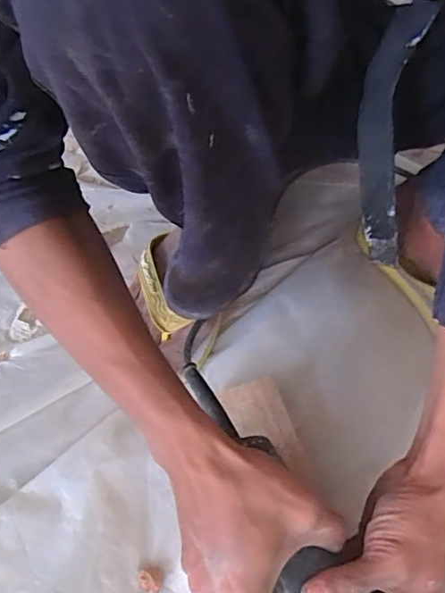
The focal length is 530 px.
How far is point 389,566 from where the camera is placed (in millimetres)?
299

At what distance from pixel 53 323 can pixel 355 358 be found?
27.0 cm

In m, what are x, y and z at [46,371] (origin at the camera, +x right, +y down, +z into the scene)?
(-0.162, 0.069, 0.470)

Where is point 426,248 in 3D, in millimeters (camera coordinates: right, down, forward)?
(178, -41, 491)

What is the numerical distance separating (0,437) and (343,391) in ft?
0.972

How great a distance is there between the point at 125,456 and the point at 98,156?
25.8 centimetres

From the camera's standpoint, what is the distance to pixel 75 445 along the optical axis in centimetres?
43.2

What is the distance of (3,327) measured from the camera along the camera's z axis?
0.497m

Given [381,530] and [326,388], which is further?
[326,388]

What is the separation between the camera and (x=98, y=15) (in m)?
0.167

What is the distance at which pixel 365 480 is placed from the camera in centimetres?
40.9

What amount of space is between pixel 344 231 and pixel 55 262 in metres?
0.337

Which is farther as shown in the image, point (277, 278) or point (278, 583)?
point (277, 278)

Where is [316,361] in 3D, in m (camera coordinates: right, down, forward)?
(0.080, 0.057, 0.472)

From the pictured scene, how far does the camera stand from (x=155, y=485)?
0.418 meters

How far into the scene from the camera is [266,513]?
0.293m

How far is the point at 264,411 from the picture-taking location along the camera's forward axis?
430 mm

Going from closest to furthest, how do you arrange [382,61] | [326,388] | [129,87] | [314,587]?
[129,87] → [314,587] → [382,61] → [326,388]

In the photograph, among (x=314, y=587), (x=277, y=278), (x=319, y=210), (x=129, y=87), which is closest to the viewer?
(x=129, y=87)

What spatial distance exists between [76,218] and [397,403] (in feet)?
0.989

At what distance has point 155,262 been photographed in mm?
486

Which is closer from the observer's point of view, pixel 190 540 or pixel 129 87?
pixel 129 87

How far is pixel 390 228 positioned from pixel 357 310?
0.079 meters
